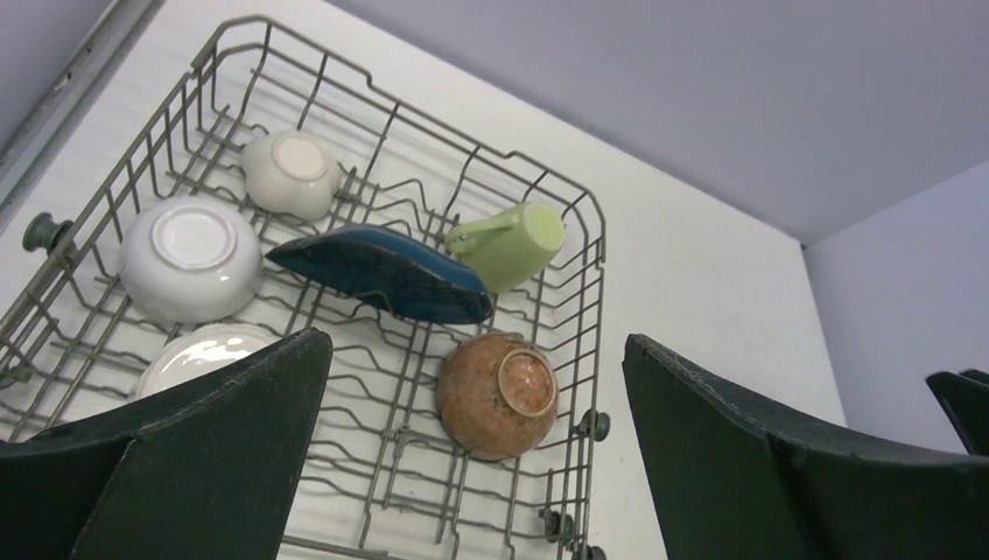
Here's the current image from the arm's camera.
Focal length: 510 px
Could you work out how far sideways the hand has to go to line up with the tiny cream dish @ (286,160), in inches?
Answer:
The side-to-side move that centers the gripper on the tiny cream dish @ (286,160) is 7.7 in to the left.
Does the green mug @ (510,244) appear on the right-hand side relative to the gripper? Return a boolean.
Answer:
true
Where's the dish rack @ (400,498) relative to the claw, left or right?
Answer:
Relative to the gripper, the dish rack @ (400,498) is on the left.
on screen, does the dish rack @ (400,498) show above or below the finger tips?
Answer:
In the photo, the dish rack @ (400,498) is below the finger tips.
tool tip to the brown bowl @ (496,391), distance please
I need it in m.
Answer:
Measured at the fingertips, my distance to the brown bowl @ (496,391) is 0.322 m.
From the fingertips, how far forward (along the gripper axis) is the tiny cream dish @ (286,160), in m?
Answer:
Along the gripper's pointing direction, the tiny cream dish @ (286,160) lies ahead of the fingertips by 0.316 m.
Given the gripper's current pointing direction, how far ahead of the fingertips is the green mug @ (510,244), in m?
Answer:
Depth-wise, along the approach, the green mug @ (510,244) lies in front of the fingers by 0.281 m.
